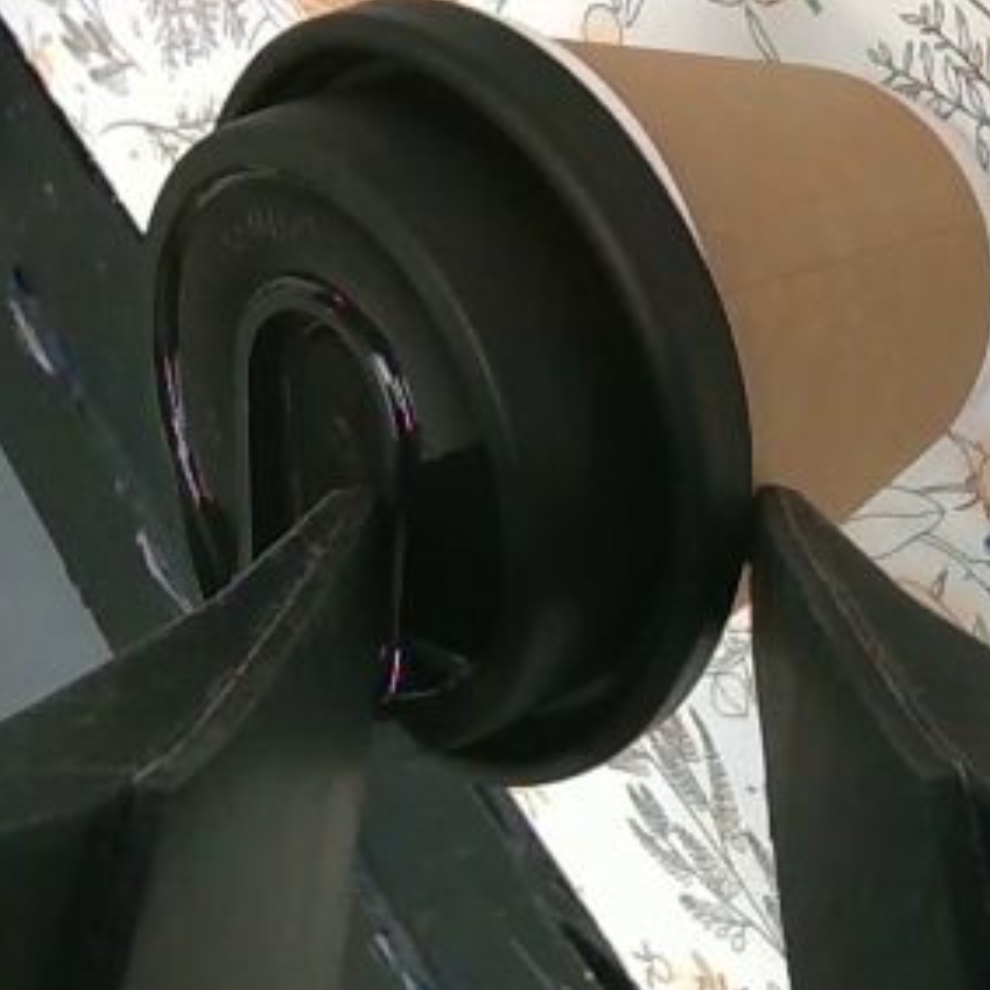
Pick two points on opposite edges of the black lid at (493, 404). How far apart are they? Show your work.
Physical size ≈ 7.4 cm
Edge pixels: (183, 162), (732, 590)
Size in the image = √((732 − 183)² + (590 − 162)²) = 696 px
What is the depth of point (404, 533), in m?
0.137
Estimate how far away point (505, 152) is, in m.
0.131
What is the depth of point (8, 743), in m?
0.081
